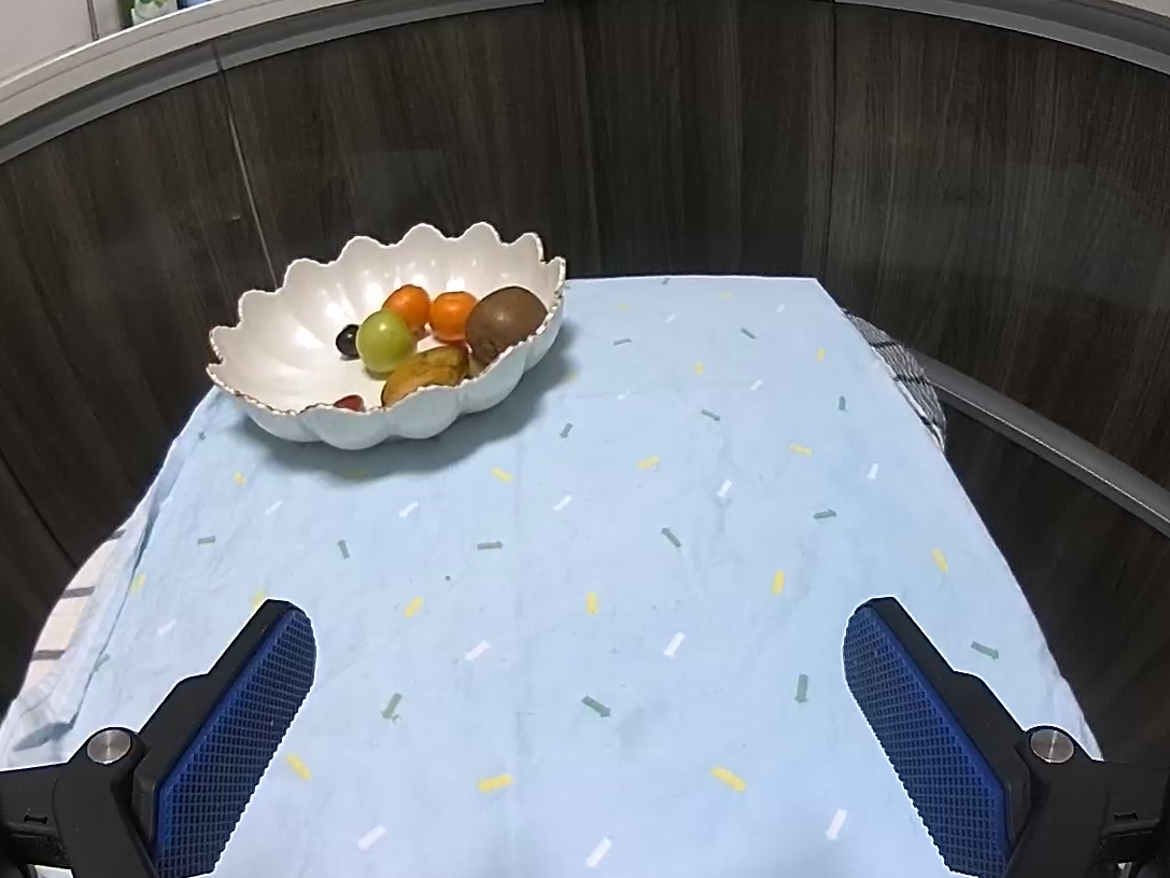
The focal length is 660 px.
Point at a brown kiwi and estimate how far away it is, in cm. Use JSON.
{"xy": [505, 315], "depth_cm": 45.1}
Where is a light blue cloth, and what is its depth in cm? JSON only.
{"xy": [463, 859], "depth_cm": 22.2}
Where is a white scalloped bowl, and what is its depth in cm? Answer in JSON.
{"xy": [278, 363], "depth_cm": 51.5}
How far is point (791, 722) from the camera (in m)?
0.259
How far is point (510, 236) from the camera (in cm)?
83.7
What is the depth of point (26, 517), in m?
0.584
